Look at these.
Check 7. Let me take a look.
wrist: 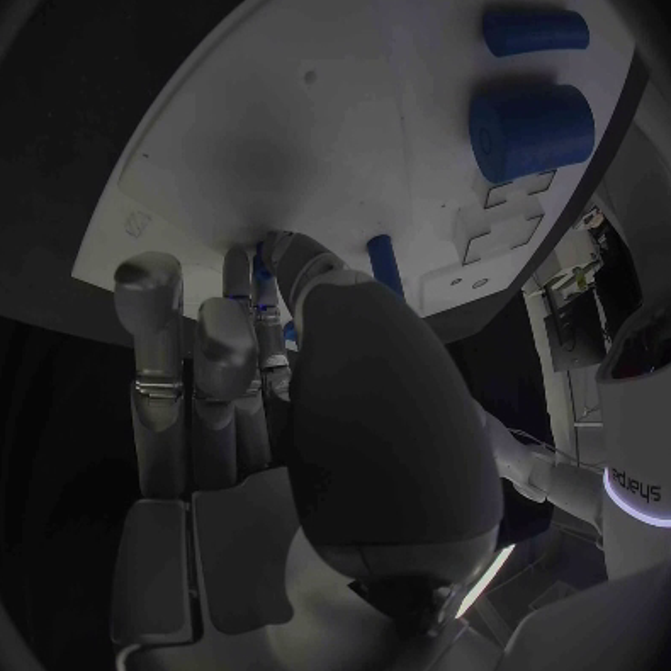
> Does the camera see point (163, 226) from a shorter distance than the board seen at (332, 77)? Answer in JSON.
{"estimate": false}
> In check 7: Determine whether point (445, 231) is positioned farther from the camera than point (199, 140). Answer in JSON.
{"estimate": true}
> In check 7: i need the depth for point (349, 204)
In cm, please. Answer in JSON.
{"estimate_cm": 10.9}
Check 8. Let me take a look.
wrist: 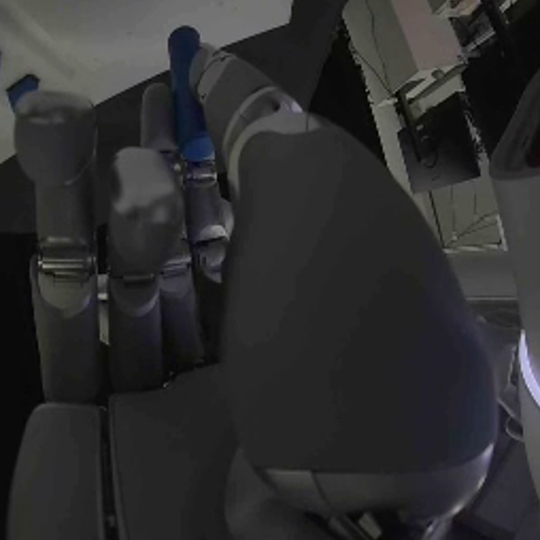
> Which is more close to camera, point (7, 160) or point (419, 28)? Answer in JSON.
{"estimate": "point (7, 160)"}
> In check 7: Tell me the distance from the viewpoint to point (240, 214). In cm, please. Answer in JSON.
{"estimate_cm": 9.7}
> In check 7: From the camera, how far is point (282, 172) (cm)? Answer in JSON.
{"estimate_cm": 8.4}
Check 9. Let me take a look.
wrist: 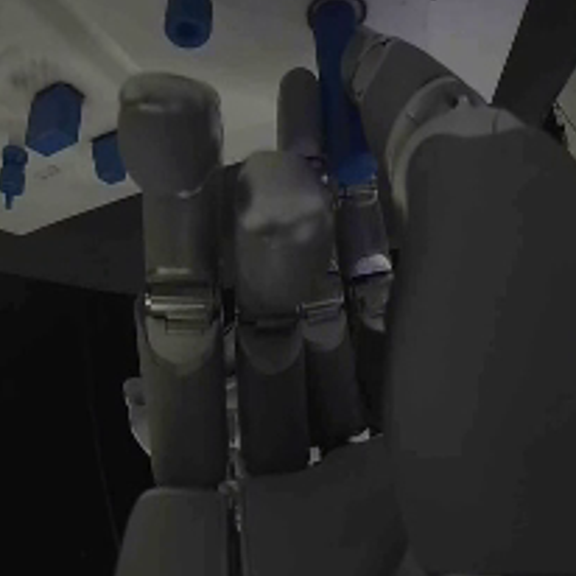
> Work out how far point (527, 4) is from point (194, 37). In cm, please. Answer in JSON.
{"estimate_cm": 13.9}
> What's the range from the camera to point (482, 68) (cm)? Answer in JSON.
{"estimate_cm": 16.7}
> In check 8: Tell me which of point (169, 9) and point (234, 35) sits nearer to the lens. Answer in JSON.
{"estimate": "point (169, 9)"}
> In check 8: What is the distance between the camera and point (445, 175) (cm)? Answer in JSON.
{"estimate_cm": 139.0}
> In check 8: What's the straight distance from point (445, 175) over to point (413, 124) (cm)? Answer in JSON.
{"estimate_cm": 31.1}
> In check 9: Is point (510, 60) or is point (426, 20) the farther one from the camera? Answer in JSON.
{"estimate": "point (510, 60)"}
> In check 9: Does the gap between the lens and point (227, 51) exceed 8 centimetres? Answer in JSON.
{"estimate": true}
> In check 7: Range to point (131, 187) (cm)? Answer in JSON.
{"estimate_cm": 6.2}
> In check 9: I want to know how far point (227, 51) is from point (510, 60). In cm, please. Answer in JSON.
{"estimate_cm": 14.6}
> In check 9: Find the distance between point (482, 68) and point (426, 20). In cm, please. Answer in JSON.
{"estimate_cm": 6.5}
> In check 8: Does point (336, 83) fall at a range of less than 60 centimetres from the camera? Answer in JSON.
{"estimate": false}
